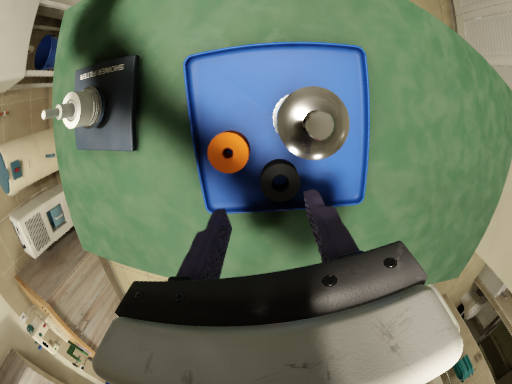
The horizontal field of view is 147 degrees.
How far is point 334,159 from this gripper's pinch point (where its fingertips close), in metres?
0.13

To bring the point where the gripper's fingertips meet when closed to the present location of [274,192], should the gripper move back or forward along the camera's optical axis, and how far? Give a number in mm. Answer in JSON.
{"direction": "forward", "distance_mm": 75}

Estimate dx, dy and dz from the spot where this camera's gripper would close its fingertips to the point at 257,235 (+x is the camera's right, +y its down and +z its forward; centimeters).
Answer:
(-0.6, 4.8, 13.1)

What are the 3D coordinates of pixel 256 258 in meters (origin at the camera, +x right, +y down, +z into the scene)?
(0.001, 0.104, 0.301)

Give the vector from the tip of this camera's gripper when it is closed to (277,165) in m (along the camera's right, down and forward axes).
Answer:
(0.016, -0.043, 0.063)

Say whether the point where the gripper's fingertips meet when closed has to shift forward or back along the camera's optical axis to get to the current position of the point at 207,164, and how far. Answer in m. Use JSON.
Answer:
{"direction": "forward", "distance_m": 0.089}

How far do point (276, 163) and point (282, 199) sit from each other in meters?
0.04

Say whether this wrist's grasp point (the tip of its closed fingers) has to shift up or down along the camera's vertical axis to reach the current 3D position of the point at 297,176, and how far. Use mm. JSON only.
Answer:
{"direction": "up", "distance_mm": 32}

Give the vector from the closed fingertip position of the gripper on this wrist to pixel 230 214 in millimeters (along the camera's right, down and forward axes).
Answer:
(-43, 16, 120)

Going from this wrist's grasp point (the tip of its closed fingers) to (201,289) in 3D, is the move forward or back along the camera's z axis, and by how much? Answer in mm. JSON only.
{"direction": "back", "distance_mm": 89}

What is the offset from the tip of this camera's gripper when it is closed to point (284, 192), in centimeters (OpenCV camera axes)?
(2.5, -1.4, 7.5)

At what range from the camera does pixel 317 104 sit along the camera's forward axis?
0.416 feet

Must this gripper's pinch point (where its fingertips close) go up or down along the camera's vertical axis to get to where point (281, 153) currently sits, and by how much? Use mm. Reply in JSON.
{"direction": "up", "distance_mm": 60}

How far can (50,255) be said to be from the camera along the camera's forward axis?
1.01 m

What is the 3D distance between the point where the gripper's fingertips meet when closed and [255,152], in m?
0.10

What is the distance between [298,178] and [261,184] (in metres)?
0.04

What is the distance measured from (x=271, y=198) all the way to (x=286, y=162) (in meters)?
0.04

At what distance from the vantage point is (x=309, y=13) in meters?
0.16

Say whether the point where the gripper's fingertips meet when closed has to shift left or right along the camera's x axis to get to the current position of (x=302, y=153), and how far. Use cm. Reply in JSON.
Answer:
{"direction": "right", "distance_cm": 2.7}

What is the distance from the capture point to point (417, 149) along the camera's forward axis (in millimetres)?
217
